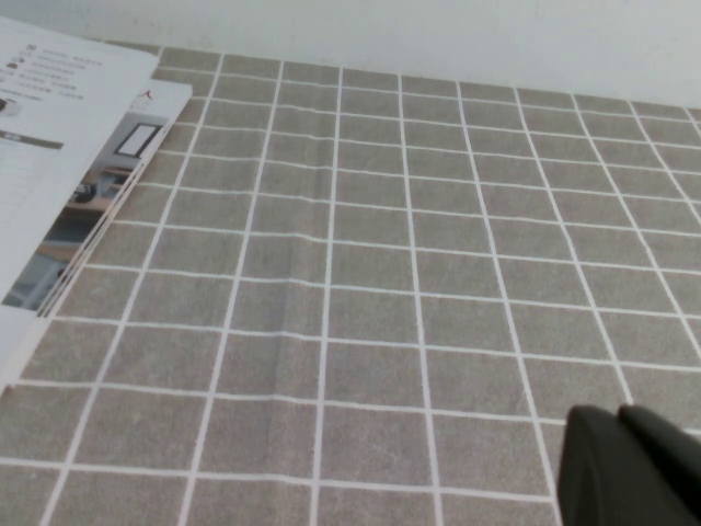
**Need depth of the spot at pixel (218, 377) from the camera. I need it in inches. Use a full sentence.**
Relative to the camera, the spot at pixel (218, 377) sits at a depth of 11.8 inches.

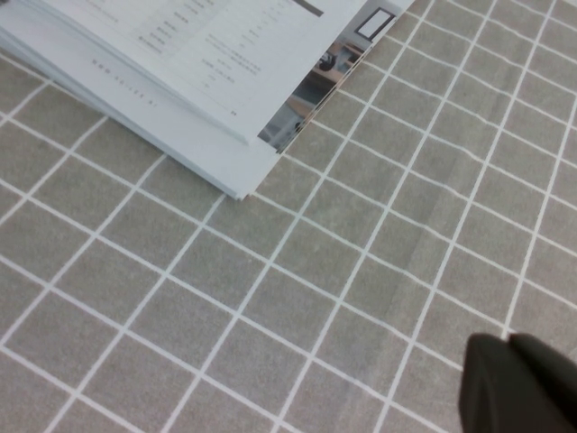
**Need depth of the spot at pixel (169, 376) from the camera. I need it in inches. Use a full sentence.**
Relative to the camera, the spot at pixel (169, 376) sits at a depth of 11.5 inches.

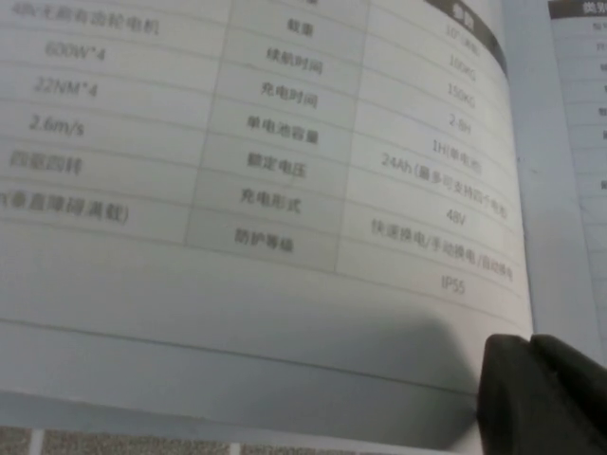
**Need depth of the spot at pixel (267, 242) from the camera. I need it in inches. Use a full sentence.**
Relative to the camera, the spot at pixel (267, 242) sits at a depth of 4.3 inches.

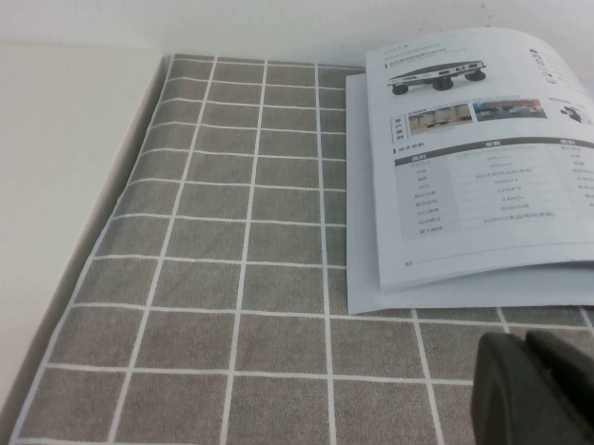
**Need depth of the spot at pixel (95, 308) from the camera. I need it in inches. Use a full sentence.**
Relative to the camera, the spot at pixel (95, 308) sits at a depth of 12.2 inches.

